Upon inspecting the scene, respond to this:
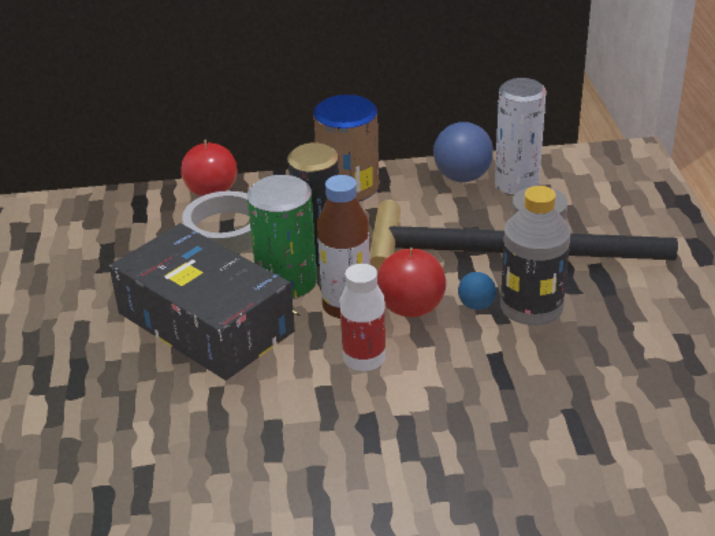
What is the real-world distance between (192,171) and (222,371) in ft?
1.06

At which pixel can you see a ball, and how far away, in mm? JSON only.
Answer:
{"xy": [462, 152], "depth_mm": 1372}

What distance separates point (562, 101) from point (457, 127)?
1.740 ft

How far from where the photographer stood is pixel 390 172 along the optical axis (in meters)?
1.44

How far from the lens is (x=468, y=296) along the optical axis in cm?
120.2

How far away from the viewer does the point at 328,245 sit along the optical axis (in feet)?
3.83

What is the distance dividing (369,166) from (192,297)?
0.32 metres

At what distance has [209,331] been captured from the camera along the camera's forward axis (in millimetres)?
1121

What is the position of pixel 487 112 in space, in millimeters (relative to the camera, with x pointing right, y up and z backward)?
(207, 247, -1859)

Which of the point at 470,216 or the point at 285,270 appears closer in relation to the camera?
the point at 285,270

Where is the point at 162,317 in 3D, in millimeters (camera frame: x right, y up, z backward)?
(-197, -50, -1175)

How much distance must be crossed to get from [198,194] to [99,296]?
19.8cm

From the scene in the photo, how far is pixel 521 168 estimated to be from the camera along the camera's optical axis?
136.5 centimetres

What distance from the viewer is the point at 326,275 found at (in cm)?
119.5

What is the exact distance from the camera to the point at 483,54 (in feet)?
5.89

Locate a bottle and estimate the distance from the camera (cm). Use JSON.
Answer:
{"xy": [362, 319], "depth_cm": 111.4}

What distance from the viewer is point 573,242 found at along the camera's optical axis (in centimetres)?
127.7

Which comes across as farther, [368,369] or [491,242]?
[491,242]

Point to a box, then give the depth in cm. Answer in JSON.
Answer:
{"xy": [204, 300], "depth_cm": 114.7}

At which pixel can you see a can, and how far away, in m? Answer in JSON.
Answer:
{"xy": [520, 134], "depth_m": 1.337}
